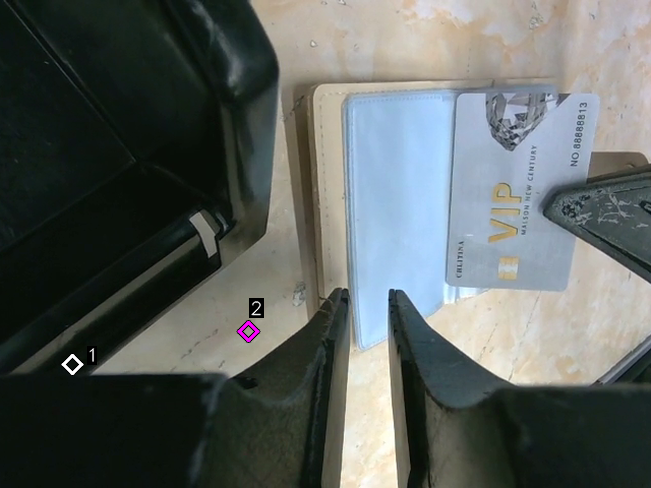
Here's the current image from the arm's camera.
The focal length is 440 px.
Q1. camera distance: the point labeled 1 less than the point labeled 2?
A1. Yes

